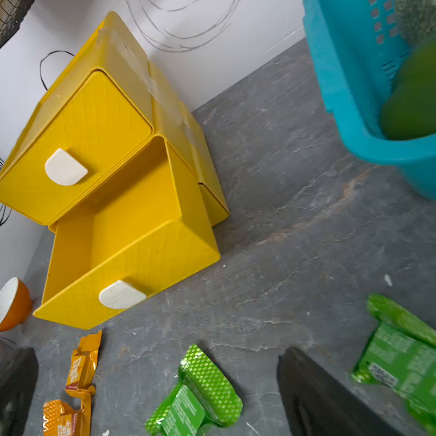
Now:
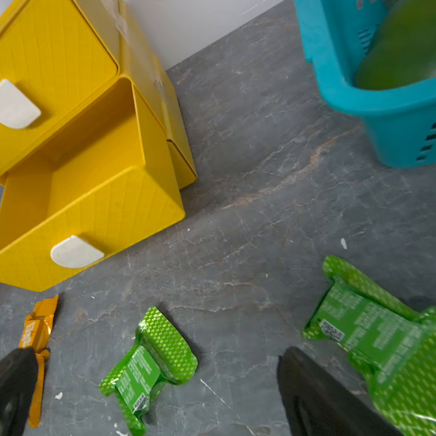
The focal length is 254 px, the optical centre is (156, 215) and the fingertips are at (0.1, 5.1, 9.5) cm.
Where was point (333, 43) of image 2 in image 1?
[351, 89]
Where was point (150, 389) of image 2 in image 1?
[196, 431]
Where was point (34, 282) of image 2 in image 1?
[83, 321]
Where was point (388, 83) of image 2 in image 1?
[412, 128]
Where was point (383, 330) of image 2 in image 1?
out of view
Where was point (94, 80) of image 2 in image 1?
[132, 141]
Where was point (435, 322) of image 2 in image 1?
out of view
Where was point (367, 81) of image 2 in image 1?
[392, 121]
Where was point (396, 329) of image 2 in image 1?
out of view
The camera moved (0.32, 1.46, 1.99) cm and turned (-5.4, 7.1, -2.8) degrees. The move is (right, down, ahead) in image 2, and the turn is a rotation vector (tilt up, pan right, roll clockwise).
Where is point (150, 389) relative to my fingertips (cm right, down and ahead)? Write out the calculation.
Match in image 1: (196, 431)
Lens distortion: small
With the camera's turn undone = (196, 431) rotated by (5.4, -7.1, 2.8) degrees = (153, 392)
Shift in x = 153 − 150 = 3 px, too small to triangulate
Estimated depth ≈ 21.8 cm
Right of the camera ≈ -0.5 cm
Down from the camera ≈ 13.9 cm
Offset = (right, down, depth) − fingertips = (-0.5, 13.9, 21.8) − (0.1, 5.1, 9.5) = (-0.6, 8.8, 12.3) cm
Is that point where the fingertips would close? no
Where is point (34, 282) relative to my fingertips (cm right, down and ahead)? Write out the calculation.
Match in image 1: (83, 321)
Lens distortion: small
With the camera's turn undone = (83, 321) rotated by (5.4, -7.1, 2.8) degrees = (46, 293)
Shift in x = 46 − 34 = 12 px
Pixels from centre = 46 − 156 = -110 px
Depth = (focal length × move right − pixels from centre × move ahead) / shift = (254 × 0.32 − (-110) × 1.99) / 12 = (81.28 − (-218.9)) / 12 = 300.18 / 12 = 25.0 cm
Right of the camera ≈ -12.0 cm
Down from the camera ≈ 6.1 cm
Offset = (right, down, depth) − fingertips = (-12.0, 6.1, 25.0) − (0.1, 5.1, 9.5) = (-12.1, 1.0, 15.5) cm
Is that point where the fingertips would close? no
